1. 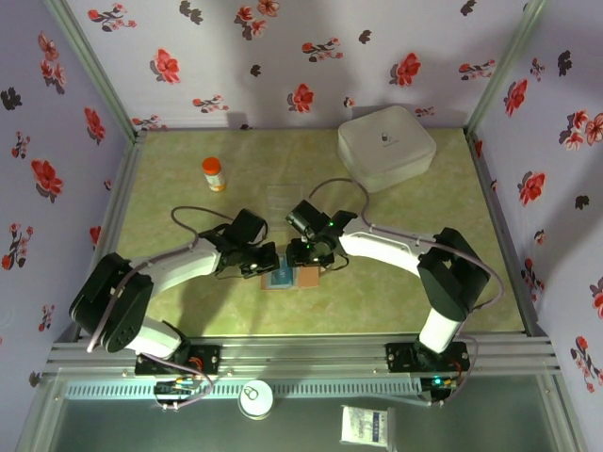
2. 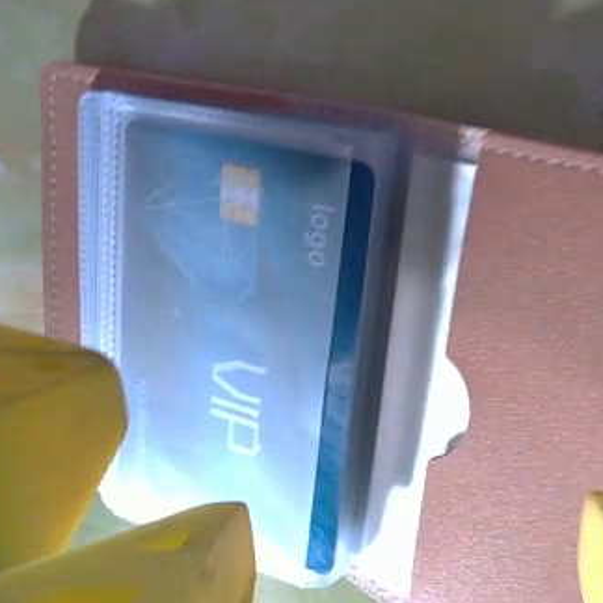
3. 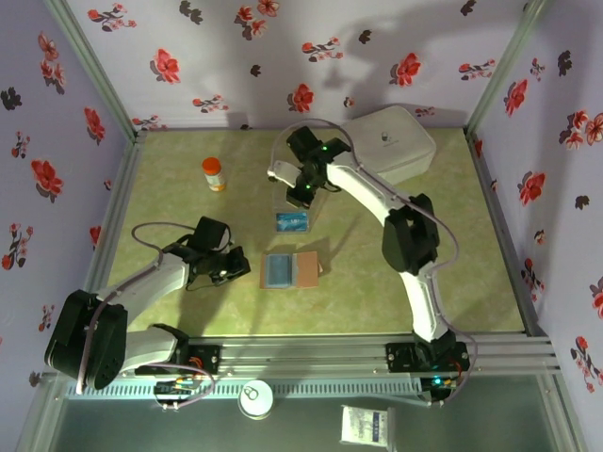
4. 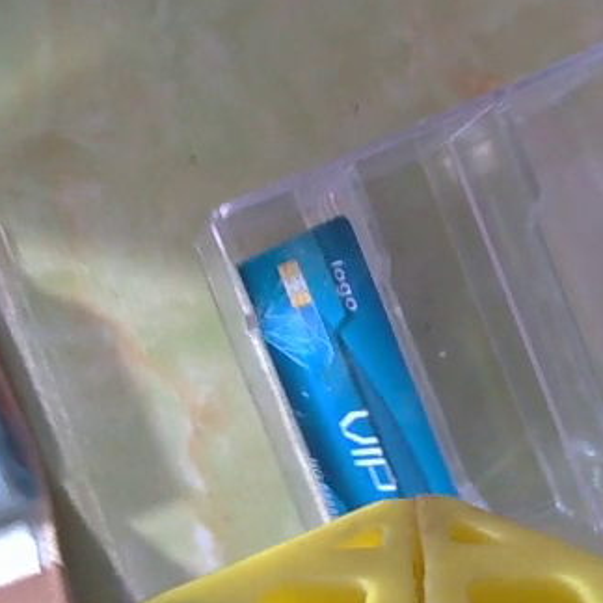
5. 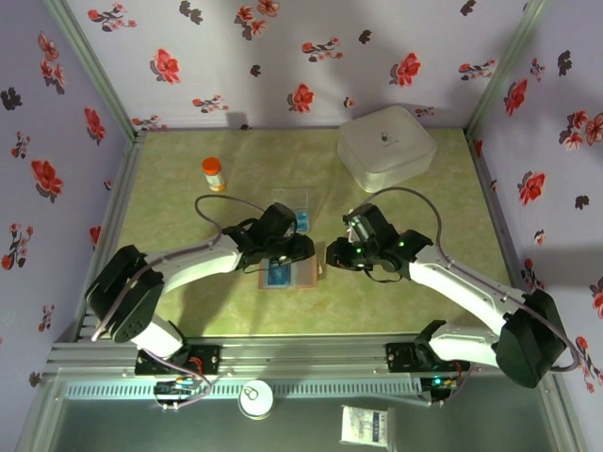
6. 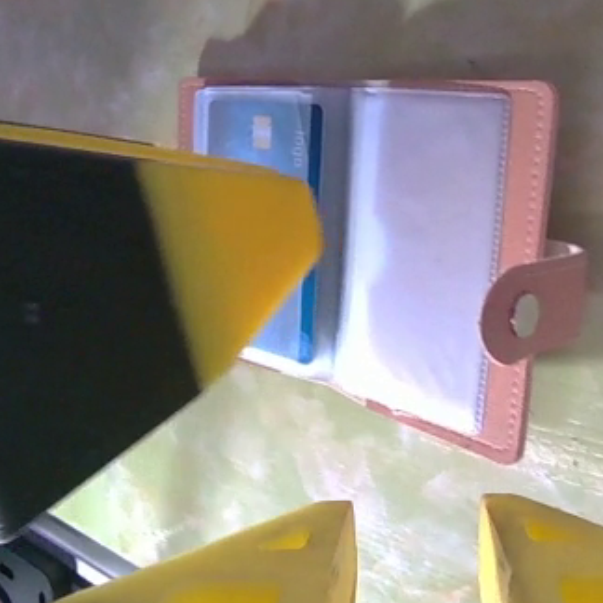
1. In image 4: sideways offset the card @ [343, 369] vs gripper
0.6 in to the left.
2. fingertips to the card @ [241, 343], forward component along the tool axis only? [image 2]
2.1 in.
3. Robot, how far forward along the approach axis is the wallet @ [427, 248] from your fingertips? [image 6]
4.8 in.
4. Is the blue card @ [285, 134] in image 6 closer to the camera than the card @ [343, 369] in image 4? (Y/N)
N.
